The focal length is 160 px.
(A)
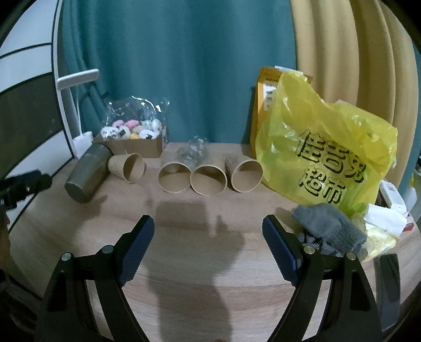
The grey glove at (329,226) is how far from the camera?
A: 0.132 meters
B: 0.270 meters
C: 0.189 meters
C
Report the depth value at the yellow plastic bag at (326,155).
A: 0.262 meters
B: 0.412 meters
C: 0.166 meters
A
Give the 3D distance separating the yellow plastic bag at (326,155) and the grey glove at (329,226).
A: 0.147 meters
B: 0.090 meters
A
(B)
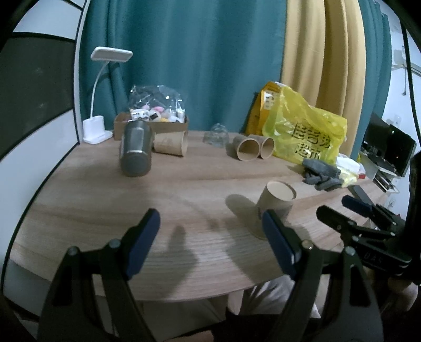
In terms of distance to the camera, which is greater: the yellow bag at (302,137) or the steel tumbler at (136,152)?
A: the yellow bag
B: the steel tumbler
A
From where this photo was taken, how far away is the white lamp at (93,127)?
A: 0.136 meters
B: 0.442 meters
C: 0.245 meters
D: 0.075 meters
B
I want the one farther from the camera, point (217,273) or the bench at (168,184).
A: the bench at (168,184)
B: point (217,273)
A
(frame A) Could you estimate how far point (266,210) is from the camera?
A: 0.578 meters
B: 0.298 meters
B
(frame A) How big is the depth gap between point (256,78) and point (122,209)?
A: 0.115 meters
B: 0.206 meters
A
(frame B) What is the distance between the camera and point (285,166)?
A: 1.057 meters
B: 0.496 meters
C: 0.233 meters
B
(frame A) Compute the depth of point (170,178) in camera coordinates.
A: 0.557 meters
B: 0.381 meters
B
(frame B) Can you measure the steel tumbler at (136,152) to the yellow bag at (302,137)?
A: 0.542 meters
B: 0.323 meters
A
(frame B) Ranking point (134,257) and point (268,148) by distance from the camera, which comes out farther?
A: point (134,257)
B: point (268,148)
B
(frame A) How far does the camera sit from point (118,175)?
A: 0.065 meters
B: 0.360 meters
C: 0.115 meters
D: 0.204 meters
B
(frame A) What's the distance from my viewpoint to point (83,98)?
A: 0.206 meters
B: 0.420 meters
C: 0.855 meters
B
